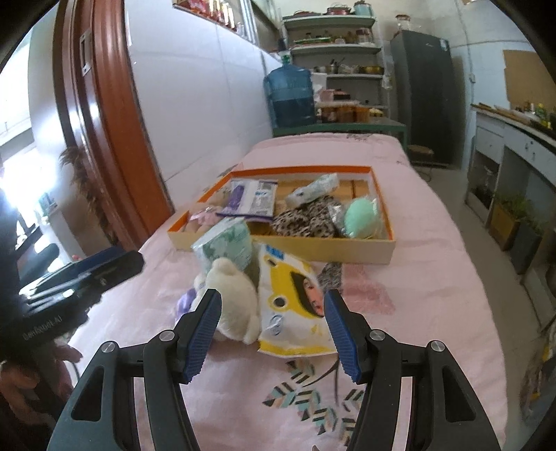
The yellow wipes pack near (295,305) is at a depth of 6.2 inches.
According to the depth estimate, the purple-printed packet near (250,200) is 11.9 inches from the camera.
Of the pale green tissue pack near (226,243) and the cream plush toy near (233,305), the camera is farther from the pale green tissue pack.
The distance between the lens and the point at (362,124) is 40.1 inches.
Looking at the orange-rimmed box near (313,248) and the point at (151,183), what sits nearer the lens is the orange-rimmed box near (313,248).
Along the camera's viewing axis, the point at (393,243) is 7.8 inches out.
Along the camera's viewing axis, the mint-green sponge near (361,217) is 9.1 inches out.
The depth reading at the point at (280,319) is 5.5 inches.
